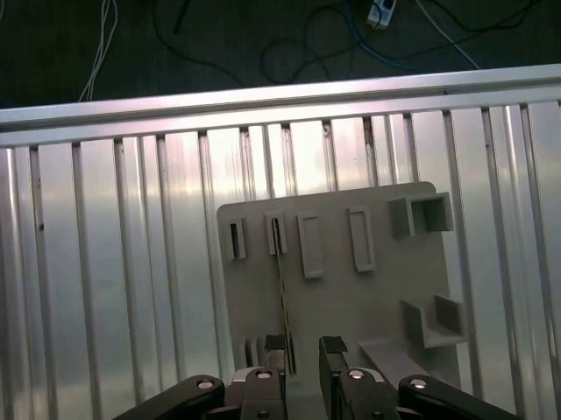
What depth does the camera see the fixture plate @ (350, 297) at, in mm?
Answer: 319
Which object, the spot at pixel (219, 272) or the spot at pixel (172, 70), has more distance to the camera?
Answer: spot at pixel (172, 70)
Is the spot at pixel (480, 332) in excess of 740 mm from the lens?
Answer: no
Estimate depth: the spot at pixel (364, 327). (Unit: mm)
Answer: 319
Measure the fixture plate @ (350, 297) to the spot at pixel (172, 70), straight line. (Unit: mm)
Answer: 1077
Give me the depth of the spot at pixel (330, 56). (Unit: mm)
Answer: 1161
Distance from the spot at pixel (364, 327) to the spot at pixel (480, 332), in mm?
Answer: 116
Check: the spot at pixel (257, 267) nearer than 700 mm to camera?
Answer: yes
